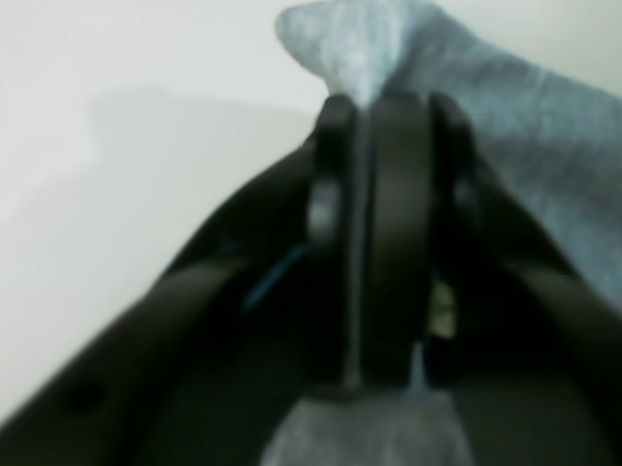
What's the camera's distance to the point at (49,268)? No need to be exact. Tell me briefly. Relative to the camera, the point at (49,268) sits at a depth of 0.18 m.
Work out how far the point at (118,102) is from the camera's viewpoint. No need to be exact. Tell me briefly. The point at (118,102) sits 0.18 m from the camera.
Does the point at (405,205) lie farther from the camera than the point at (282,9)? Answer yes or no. no
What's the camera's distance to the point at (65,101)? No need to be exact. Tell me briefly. The point at (65,101) has a depth from the camera of 0.18 m.
